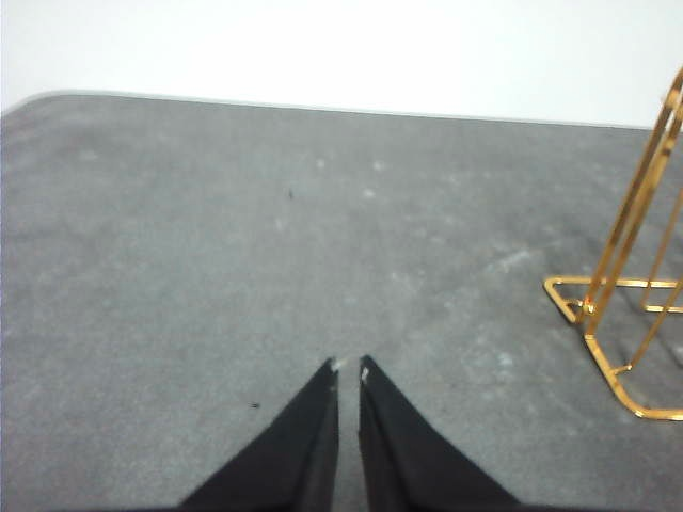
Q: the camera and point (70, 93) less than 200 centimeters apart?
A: Yes
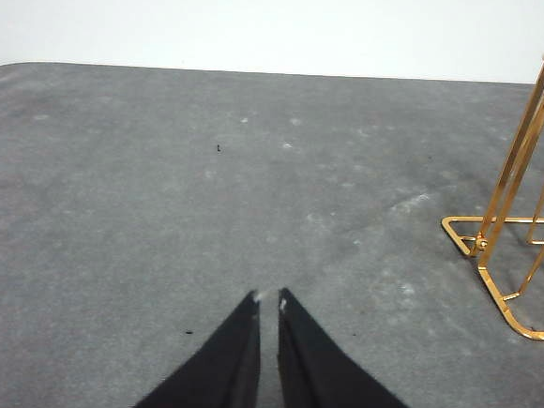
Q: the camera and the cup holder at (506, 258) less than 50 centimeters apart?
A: Yes
